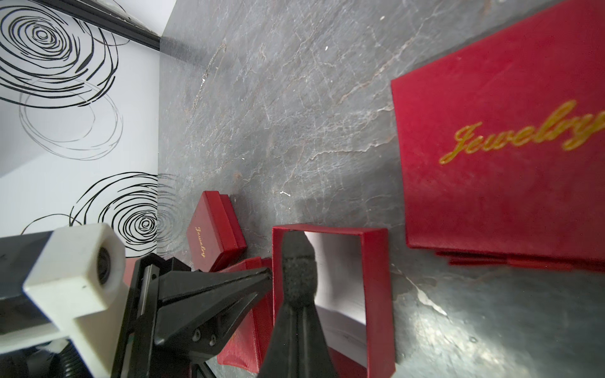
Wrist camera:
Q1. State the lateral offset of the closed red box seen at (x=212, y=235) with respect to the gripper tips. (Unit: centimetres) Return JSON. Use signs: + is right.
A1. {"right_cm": -9.9}

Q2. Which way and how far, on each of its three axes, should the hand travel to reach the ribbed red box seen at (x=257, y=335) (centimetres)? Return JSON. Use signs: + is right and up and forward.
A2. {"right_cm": -3.3, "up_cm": -9.3, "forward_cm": 4.4}

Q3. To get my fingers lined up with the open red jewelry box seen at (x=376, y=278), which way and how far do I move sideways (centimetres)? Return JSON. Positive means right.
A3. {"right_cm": 4.5}

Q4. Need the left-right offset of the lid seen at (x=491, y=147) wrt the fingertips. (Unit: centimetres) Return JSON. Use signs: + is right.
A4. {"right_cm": 7.7}

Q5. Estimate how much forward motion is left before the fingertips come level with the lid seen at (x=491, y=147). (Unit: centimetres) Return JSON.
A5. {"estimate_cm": 2.0}

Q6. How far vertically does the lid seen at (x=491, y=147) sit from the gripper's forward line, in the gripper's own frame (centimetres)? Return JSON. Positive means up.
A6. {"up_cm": 6.4}

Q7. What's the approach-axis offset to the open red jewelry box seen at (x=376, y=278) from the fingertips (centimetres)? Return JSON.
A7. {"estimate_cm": 2.5}

